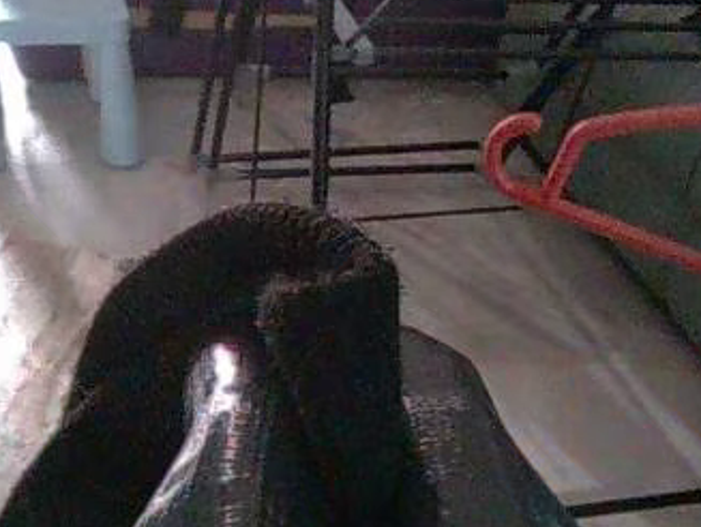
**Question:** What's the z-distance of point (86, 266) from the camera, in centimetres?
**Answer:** 130.4

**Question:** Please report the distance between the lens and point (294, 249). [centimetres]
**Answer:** 8.0

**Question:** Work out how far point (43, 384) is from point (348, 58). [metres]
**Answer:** 0.603

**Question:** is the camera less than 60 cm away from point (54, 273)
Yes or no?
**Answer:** No

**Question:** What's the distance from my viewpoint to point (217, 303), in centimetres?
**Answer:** 9.2

